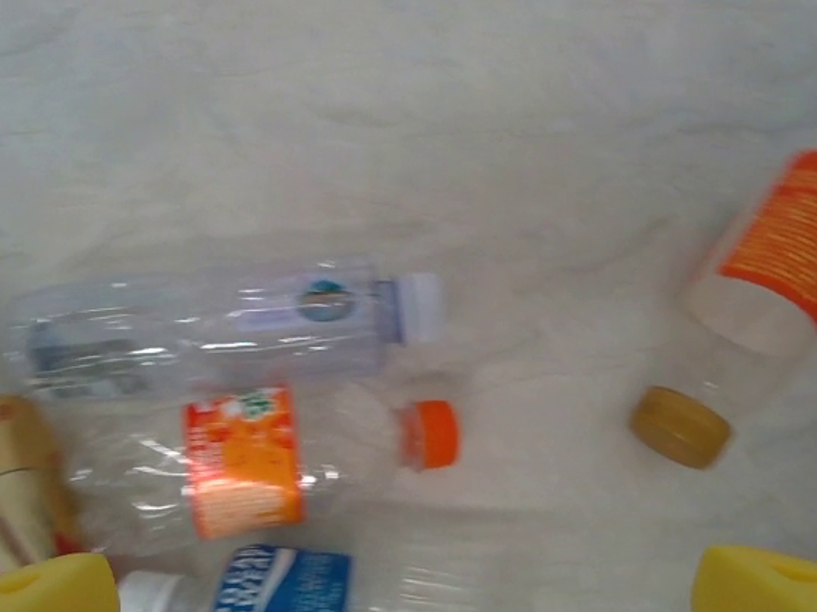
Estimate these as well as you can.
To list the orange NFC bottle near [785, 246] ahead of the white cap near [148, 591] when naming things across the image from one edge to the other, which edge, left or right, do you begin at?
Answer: Right.
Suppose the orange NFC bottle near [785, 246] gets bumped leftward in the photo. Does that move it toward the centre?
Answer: Yes.
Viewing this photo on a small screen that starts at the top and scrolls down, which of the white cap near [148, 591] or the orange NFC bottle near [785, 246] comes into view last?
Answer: The white cap.
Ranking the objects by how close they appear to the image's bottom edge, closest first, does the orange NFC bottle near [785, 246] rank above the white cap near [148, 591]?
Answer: No.
